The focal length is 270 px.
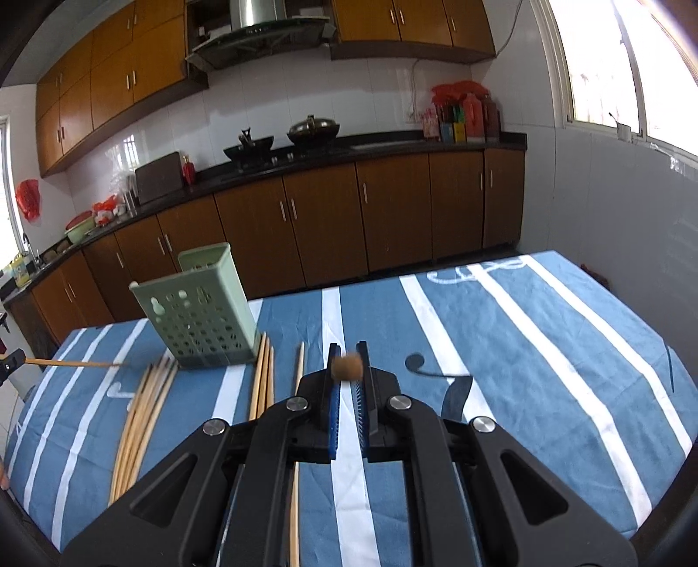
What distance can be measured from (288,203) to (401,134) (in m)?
1.064

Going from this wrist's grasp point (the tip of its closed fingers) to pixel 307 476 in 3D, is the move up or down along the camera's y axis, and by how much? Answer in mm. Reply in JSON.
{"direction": "down", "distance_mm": 136}

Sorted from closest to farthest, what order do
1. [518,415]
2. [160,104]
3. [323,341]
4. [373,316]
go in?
[518,415]
[323,341]
[373,316]
[160,104]

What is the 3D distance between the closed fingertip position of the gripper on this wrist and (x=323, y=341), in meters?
0.228

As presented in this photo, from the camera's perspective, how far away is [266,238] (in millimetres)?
1428

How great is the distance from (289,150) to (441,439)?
70.60 inches

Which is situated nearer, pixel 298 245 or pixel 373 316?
pixel 373 316

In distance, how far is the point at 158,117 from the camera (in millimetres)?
1359

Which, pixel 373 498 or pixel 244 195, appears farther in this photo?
pixel 244 195

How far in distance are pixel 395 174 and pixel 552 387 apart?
1.349 m

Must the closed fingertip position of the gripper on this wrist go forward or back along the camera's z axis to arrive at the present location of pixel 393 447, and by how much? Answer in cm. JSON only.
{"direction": "back", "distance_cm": 6.3}

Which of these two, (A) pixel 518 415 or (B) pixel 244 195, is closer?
(A) pixel 518 415

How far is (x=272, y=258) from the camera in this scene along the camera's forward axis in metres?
1.492

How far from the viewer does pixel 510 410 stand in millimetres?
215

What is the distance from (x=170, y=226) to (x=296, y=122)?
1.094 m

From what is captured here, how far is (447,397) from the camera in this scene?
24.8 centimetres

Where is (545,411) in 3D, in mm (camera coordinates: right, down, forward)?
(203, 132, 200)

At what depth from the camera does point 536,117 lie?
1.142 metres

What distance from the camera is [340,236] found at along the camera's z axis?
1.499 meters

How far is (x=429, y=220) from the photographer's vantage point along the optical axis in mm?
1532

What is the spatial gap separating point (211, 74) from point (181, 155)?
2.140 ft

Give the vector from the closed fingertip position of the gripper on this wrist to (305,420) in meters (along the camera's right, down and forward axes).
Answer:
(-0.015, 0.006, -0.054)

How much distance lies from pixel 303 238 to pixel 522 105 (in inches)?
67.24

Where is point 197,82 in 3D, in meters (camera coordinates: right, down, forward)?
(-0.981, -1.304, 1.166)

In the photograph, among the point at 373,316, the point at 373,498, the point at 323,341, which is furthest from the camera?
the point at 373,316

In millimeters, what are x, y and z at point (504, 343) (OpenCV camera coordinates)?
(198, 76, 298)

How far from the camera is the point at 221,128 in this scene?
1.534 meters
